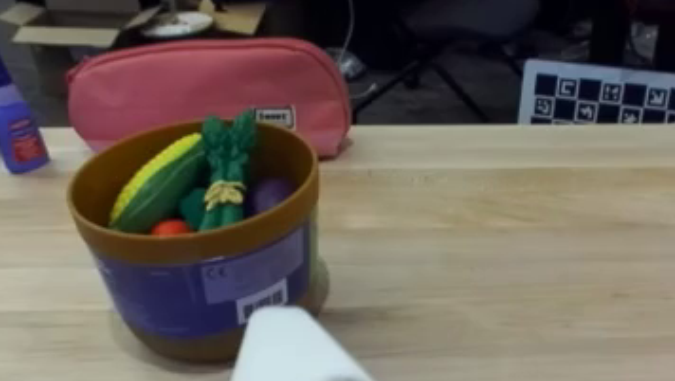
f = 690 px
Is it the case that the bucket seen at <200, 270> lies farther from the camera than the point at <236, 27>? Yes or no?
no
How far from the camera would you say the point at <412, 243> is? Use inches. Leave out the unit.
19.7
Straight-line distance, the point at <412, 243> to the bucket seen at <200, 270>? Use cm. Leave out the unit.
18.4
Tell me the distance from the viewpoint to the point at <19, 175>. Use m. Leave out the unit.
0.634
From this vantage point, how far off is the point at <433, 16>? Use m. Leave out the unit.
2.395
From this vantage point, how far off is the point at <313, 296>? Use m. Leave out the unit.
0.447
